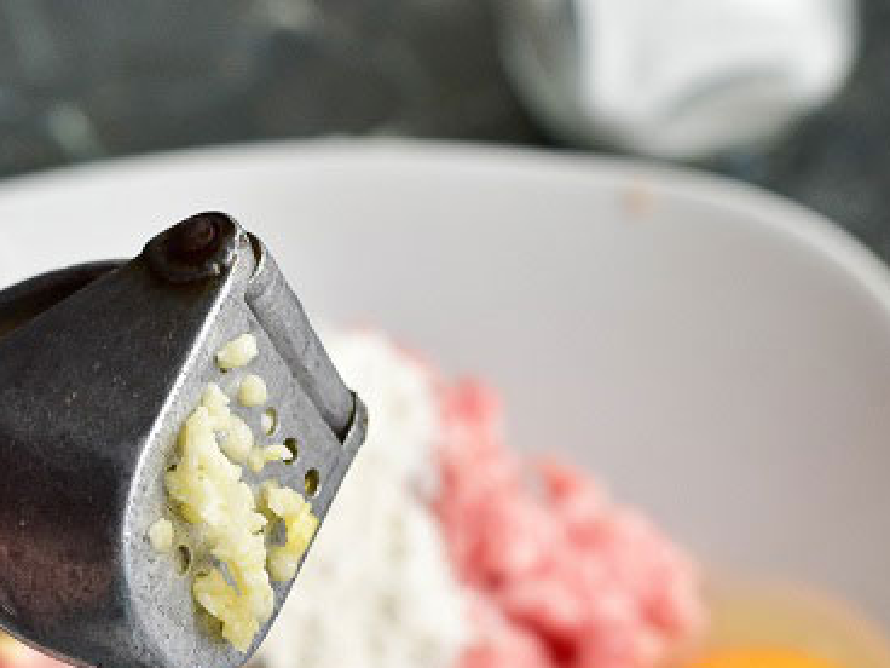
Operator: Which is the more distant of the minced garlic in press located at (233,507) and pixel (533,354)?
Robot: pixel (533,354)
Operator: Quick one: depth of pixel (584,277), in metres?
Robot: ~0.424 m
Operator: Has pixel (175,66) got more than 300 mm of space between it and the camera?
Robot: yep
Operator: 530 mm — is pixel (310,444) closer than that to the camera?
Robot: yep
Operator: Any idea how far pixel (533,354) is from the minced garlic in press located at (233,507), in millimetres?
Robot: ~172 mm
